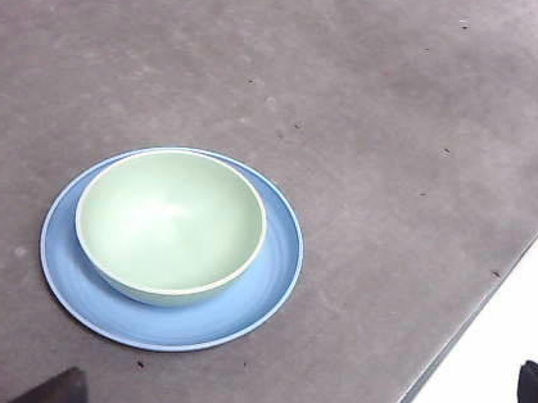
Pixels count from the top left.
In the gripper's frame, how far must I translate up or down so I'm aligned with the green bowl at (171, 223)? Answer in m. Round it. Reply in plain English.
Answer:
The up/down move of the end effector in its own frame that lines it up with the green bowl at (171, 223) is 0.09 m down.
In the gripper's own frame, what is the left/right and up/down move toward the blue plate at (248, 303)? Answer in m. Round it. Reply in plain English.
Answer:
To center the blue plate at (248, 303) on the tool axis, the gripper moves 0.05 m to the left and 0.14 m down.
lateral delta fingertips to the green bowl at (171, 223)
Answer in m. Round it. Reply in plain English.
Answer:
The off-center distance of the green bowl from the gripper centerline is 0.12 m to the left.
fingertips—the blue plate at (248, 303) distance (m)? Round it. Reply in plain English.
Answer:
From the end effector fingertips to the blue plate it is 0.34 m.
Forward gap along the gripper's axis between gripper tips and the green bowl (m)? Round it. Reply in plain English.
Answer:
Measured along the approach axis, the fingertips are short of the green bowl by 0.37 m.
